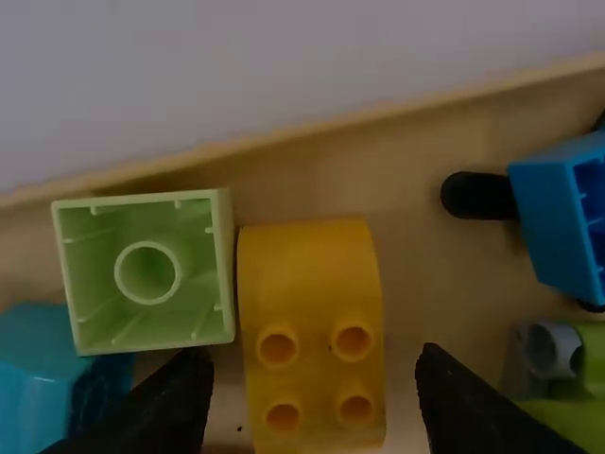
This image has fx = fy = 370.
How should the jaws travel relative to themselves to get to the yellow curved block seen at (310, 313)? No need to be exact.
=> left by 0 cm, then up by 2 cm, then back by 0 cm
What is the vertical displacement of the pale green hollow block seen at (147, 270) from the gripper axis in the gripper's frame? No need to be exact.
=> up by 3 cm
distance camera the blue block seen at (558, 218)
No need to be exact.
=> approximately 8 cm
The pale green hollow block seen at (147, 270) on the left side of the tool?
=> yes
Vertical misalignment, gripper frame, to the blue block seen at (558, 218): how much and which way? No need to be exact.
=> up by 4 cm
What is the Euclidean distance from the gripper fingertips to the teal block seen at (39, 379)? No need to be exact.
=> approximately 6 cm
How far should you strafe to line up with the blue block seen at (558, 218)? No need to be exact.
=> right by 5 cm
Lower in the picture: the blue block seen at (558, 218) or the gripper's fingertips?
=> the gripper's fingertips
